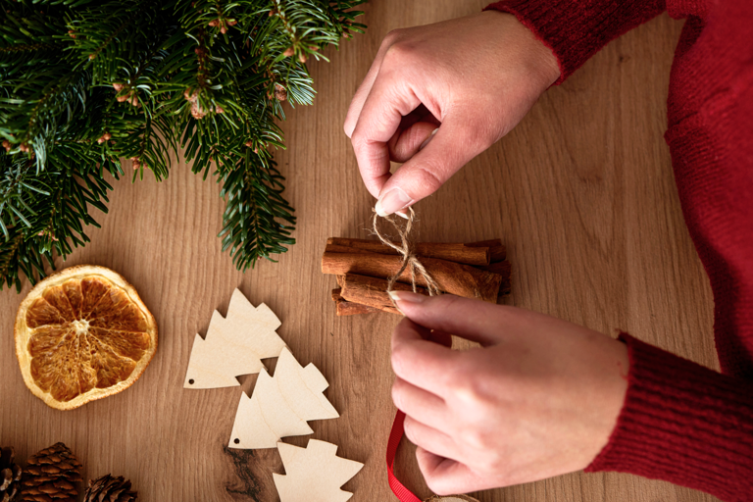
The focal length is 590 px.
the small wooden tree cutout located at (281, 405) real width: 3.4 centimetres
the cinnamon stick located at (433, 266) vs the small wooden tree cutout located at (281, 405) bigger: The cinnamon stick
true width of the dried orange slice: 6.2 centimetres
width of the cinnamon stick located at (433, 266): 1.1 centimetres
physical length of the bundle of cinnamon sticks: 8.2 centimetres
